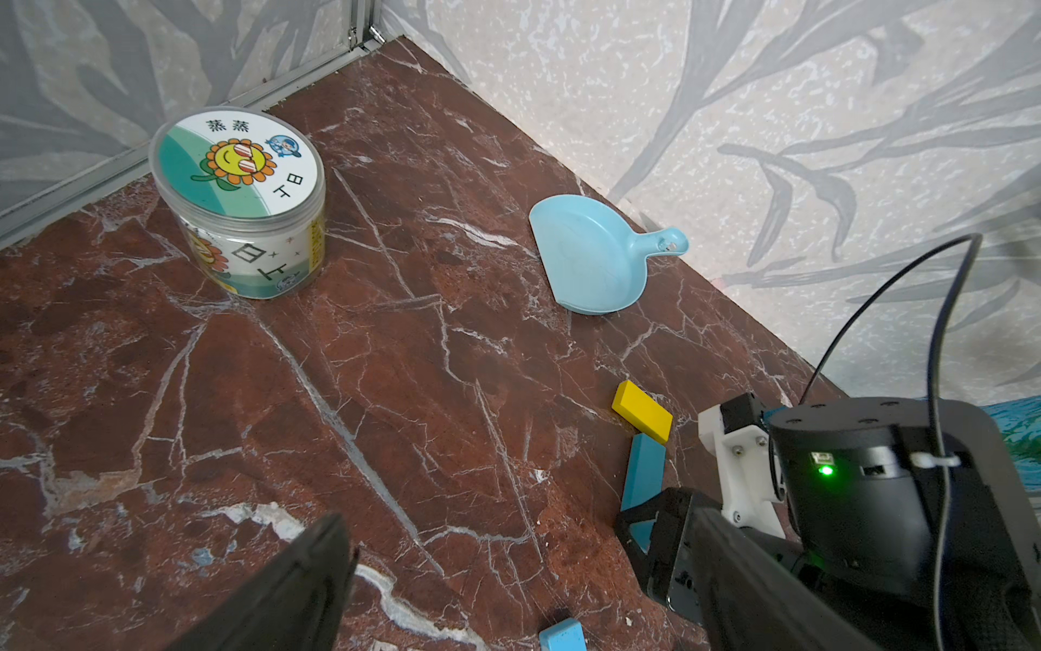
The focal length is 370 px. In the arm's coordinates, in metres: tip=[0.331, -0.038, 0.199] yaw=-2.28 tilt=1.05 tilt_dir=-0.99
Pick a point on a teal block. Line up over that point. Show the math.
Teal block: at (645, 473)
Where the gripper would land: (395, 538)
Offset right in the image ≈ 0.212 m
Offset up in the image ≈ 0.050 m
Image right, in the arm's axes = (cos(yaw), sin(yaw)) = (cos(-2.28), sin(-2.28)) = (-0.651, -0.759)
Image up, in the arm's axes = (-sin(yaw), cos(yaw)) = (0.759, -0.651)
Move = offset right · image right + offset up · image up = 0.212 · (-0.651, -0.759) + 0.050 · (0.759, -0.651) = (-0.100, -0.193) m
Target = tip + move = (0.331, -0.038) + (-0.100, -0.193) = (0.231, -0.231) m
Length of the move = √((-0.100)² + (-0.193)²) = 0.217 m
Lined up to begin with (within 0.02 m)? 0.217 ≥ 0.02, so no
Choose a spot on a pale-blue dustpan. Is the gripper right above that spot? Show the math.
Pale-blue dustpan: at (594, 254)
Where the gripper would land: (395, 538)
Offset right in the image ≈ 0.188 m
Offset up in the image ≈ 0.284 m
Image right, in the arm's axes = (cos(yaw), sin(yaw)) = (cos(-2.28), sin(-2.28)) = (-0.651, -0.759)
Image up, in the arm's axes = (-sin(yaw), cos(yaw)) = (0.759, -0.651)
Move = offset right · image right + offset up · image up = 0.188 · (-0.651, -0.759) + 0.284 · (0.759, -0.651) = (0.093, -0.328) m
Target = tip + move = (0.331, -0.038) + (0.093, -0.328) = (0.424, -0.366) m
Length of the move = √(0.093² + (-0.328)²) = 0.341 m
Lined up (within 0.02 m)? 0.341 ≥ 0.02, so no
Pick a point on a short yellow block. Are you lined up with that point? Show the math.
Short yellow block: at (637, 408)
Where the gripper would land: (395, 538)
Offset right in the image ≈ 0.213 m
Offset up in the image ≈ 0.106 m
Image right, in the arm's axes = (cos(yaw), sin(yaw)) = (cos(-2.28), sin(-2.28)) = (-0.651, -0.759)
Image up, in the arm's axes = (-sin(yaw), cos(yaw)) = (0.759, -0.651)
Move = offset right · image right + offset up · image up = 0.213 · (-0.651, -0.759) + 0.106 · (0.759, -0.651) = (-0.058, -0.231) m
Target = tip + move = (0.331, -0.038) + (-0.058, -0.231) = (0.273, -0.269) m
Length of the move = √((-0.058)² + (-0.231)²) = 0.238 m
Lined up (within 0.02 m)? 0.238 ≥ 0.02, so no
